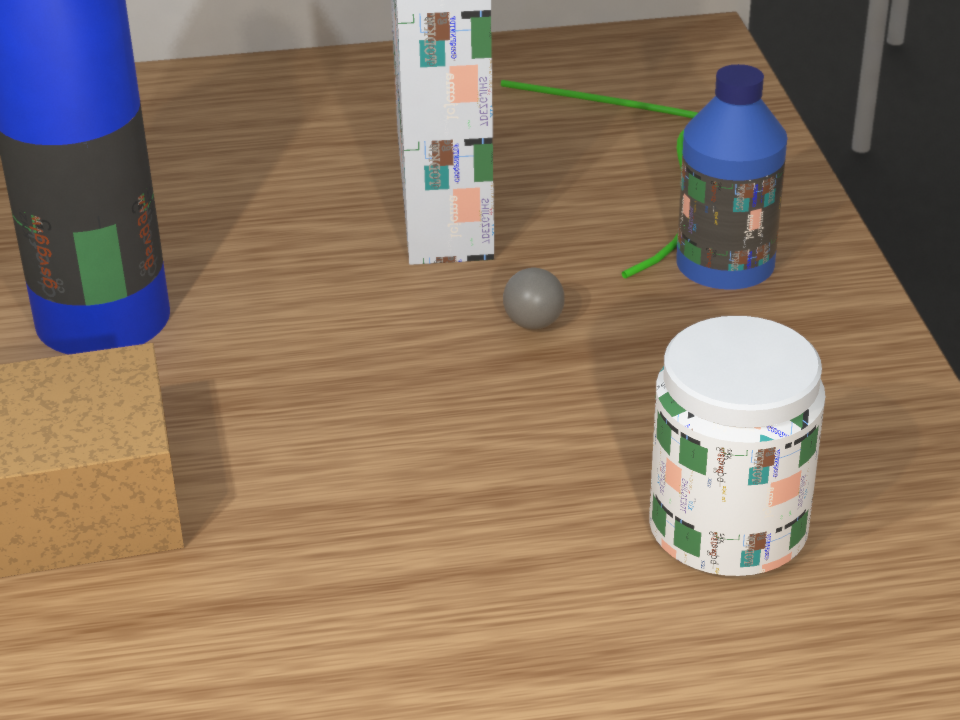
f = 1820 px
the ball at pixel (533, 298) depth (from camera): 115.1 cm
less depth (point (185, 311) vs the jar at pixel (736, 445)): the jar at pixel (736, 445)
depth reading for the bottle at pixel (731, 185): 116.3 cm
distance between the ball at pixel (533, 298) and the bottle at pixel (731, 185): 14.7 cm
point (421, 217) depth (from camera): 121.8 cm
point (605, 225) to point (497, 513) depth separation: 24.0 cm
point (590, 559) compared to point (291, 357), nearer: point (590, 559)
